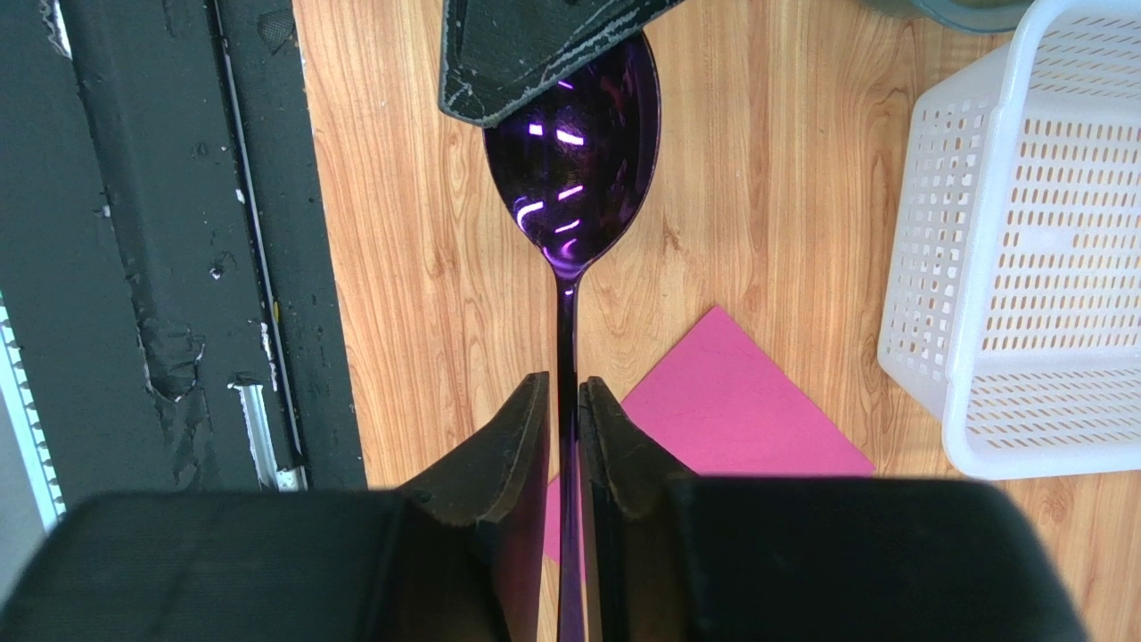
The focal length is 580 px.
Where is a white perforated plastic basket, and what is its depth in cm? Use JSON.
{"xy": [1030, 241], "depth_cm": 42.4}
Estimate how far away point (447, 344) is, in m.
0.347
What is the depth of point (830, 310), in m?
0.403
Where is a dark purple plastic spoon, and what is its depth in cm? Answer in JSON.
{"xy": [576, 146], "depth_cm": 12.0}
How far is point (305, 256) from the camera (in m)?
0.320
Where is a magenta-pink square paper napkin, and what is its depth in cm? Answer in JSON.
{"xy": [729, 401], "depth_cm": 39.8}
